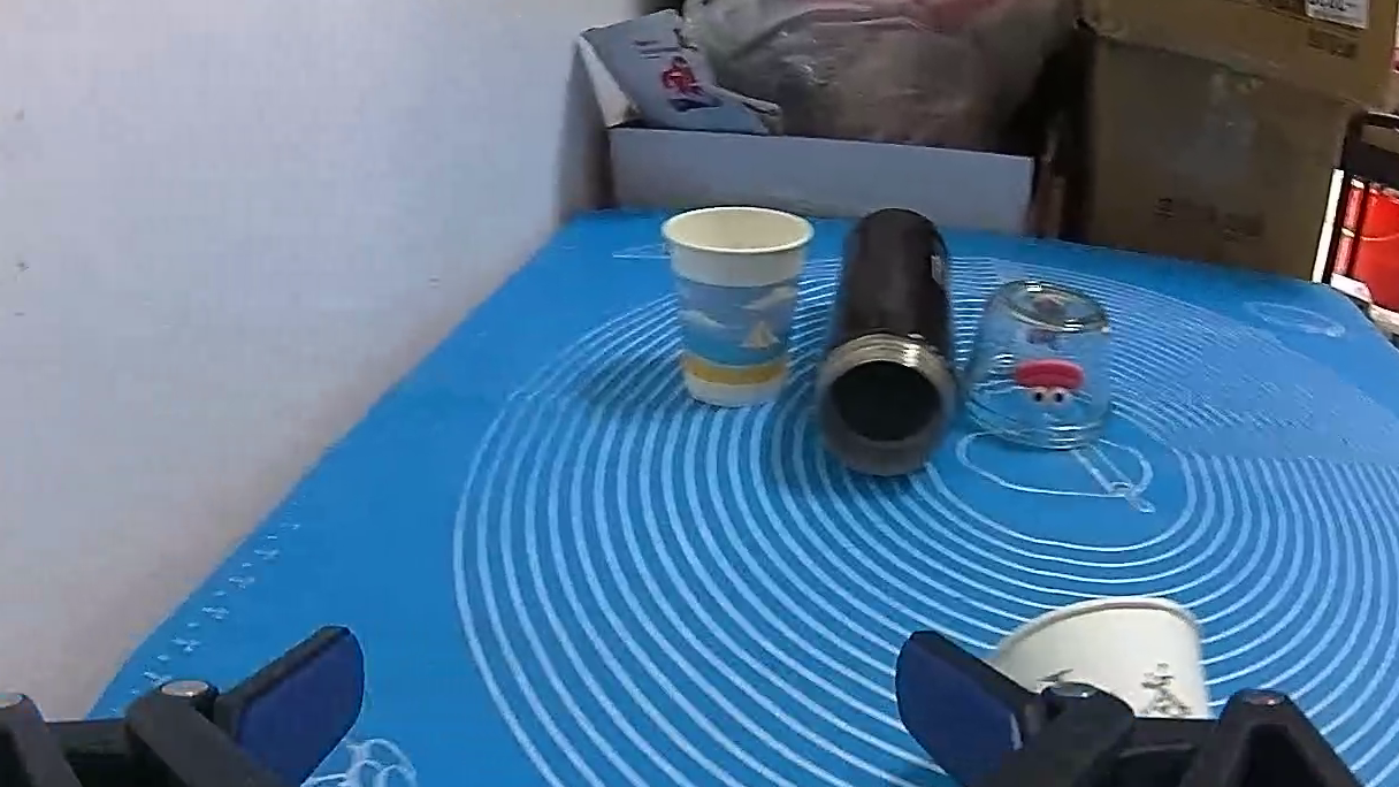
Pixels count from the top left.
> For my lab report, what is the width of the paper cup at 736,261, in cm? Return JSON.
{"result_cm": 5.7}
> Where along the depth axis is the paper cup at 736,261, counting from the camera, in cm? Return JSON.
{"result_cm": 38.8}
> What would a ruler say the paper cup at 736,261 is, lengthwise, in cm? Return JSON.
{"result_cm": 10.3}
